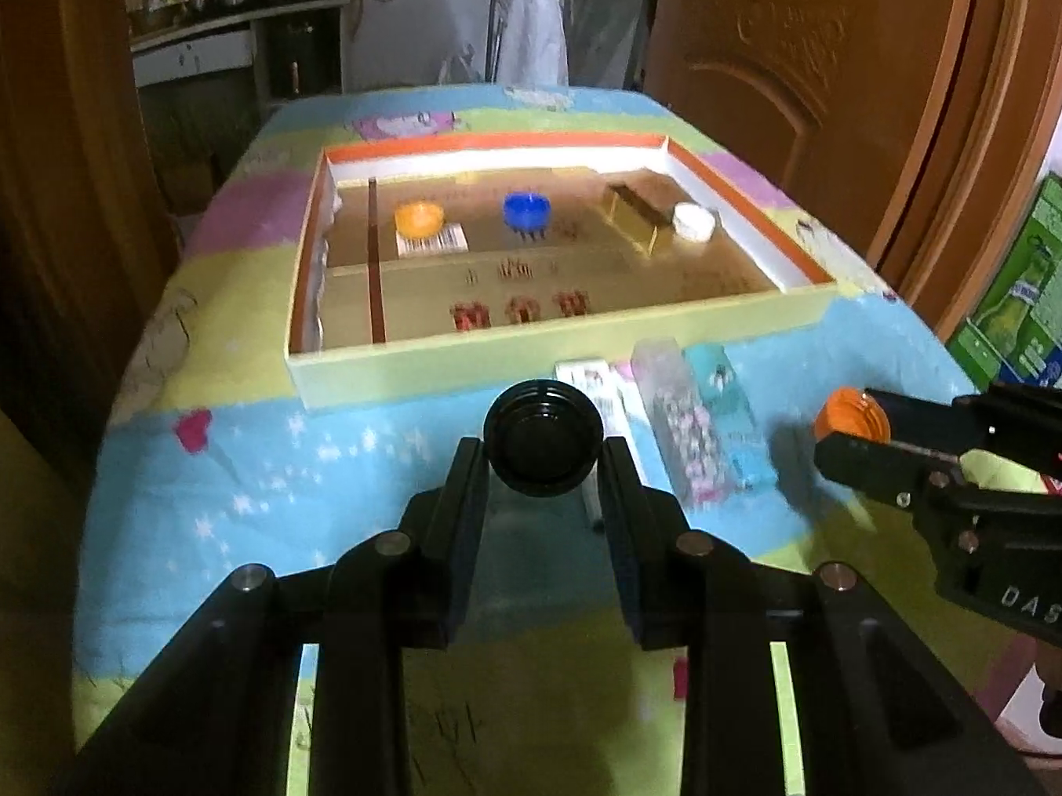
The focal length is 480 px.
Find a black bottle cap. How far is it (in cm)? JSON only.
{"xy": [543, 431], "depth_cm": 11.9}
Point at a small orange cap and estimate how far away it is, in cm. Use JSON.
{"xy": [849, 410], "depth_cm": 15.6}
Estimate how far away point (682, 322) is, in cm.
22.2
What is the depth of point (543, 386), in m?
0.123
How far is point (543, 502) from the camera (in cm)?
17.4
